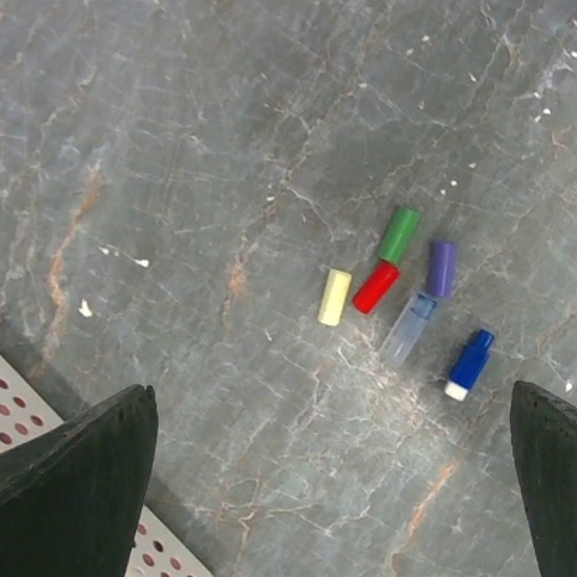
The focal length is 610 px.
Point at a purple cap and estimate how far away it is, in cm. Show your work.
Position in the image: (441, 263)
Edge pixels: (438, 297), (444, 242)
Size in the image = √((444 − 438)² + (297 − 242)²) = 55 px
Physical size ≈ 3.0 cm
Depth = focal length × physical size ÷ size in the image = 610 × 3.0 ÷ 55 = 33.3 cm
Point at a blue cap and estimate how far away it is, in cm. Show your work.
Position in the image: (475, 355)
Edge pixels: (452, 396), (488, 331)
Size in the image = √((488 − 452)² + (396 − 331)²) = 74 px
Physical size ≈ 4.1 cm
Depth = focal length × physical size ÷ size in the image = 610 × 4.1 ÷ 74 = 33.8 cm
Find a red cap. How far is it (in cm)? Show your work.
Position in the image: (384, 275)
Edge pixels: (359, 310), (392, 265)
Size in the image = √((392 − 359)² + (310 − 265)²) = 56 px
Physical size ≈ 3.1 cm
Depth = focal length × physical size ÷ size in the image = 610 × 3.1 ÷ 56 = 33.8 cm
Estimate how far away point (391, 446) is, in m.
0.36
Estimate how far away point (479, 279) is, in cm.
33.9
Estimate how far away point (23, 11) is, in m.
0.34
